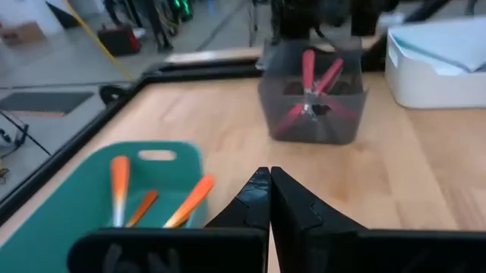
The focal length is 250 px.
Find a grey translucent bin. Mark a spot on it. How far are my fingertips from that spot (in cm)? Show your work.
Where the fingertips would meet: pixel (267, 181), depth ≈ 11.0 cm
Grey translucent bin: pixel (329, 127), depth ≈ 32.6 cm
Forward = object depth − fingertip depth = 32.6 − 11.0 = 21.6 cm
Right of the fingertips ≈ 10.2 cm
Down from the fingertips ≈ -3.4 cm
Straight-line distance = √(forward² + right² + down²) = √(21.6² + 10.2² + (-3.4)²) = 24.1 cm
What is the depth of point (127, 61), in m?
3.43
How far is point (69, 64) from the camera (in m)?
3.83
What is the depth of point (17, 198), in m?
0.36
